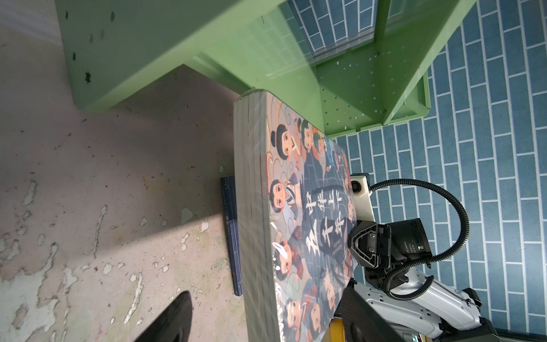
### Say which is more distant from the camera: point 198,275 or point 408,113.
point 408,113

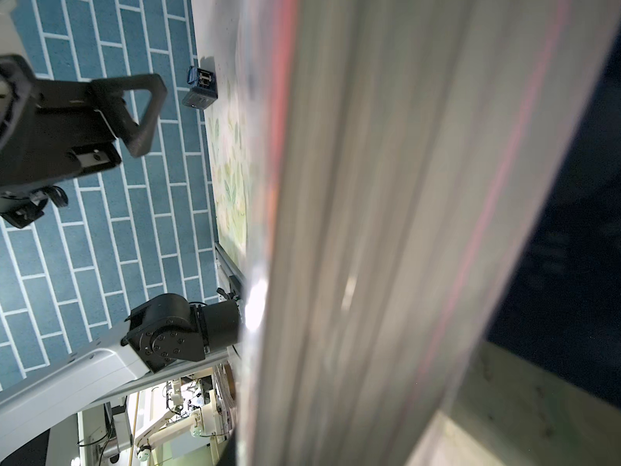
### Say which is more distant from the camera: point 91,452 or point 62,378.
point 91,452

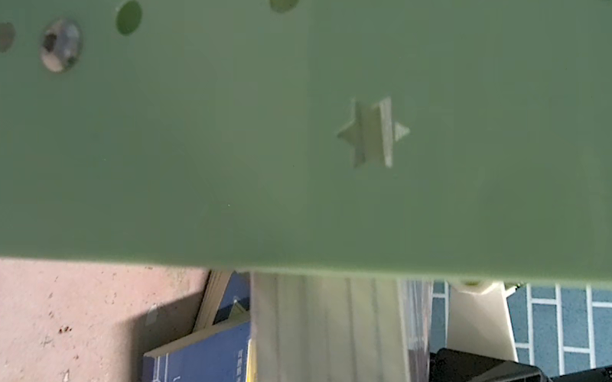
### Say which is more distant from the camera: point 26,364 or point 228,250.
point 26,364

